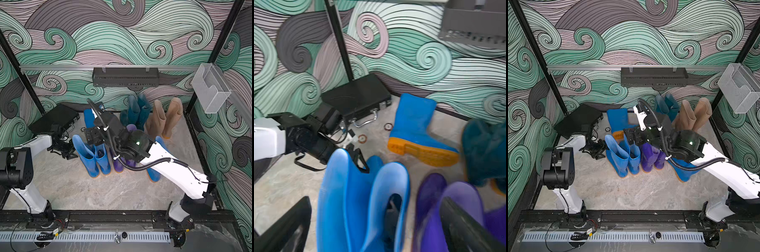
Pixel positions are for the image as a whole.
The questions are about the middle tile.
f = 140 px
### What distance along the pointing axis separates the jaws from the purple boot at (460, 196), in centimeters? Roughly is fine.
about 8 cm

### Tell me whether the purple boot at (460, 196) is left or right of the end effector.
right

